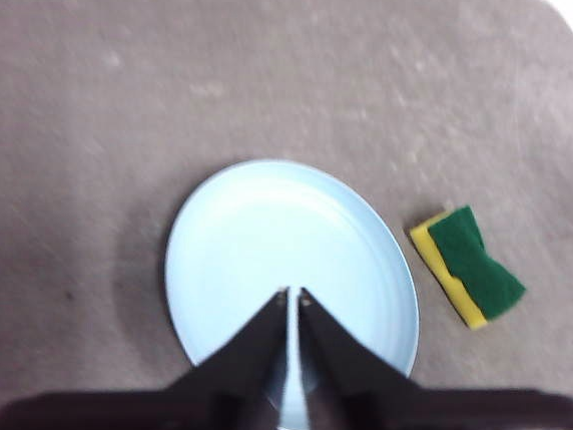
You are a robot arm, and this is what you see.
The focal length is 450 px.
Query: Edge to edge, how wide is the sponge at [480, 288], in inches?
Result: From the image, the width of the sponge at [480, 288] is estimated at 2.0 in.
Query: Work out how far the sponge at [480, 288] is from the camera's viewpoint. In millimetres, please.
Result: The estimated depth of the sponge at [480, 288] from the camera is 411 mm.
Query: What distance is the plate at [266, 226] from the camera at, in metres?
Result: In camera coordinates, the plate at [266, 226] has a depth of 0.358 m.
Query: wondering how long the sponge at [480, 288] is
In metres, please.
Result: The true length of the sponge at [480, 288], not its pixel size, is 0.102 m.
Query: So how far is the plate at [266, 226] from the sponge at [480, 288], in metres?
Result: As the crow flies, the plate at [266, 226] to the sponge at [480, 288] is 0.205 m.
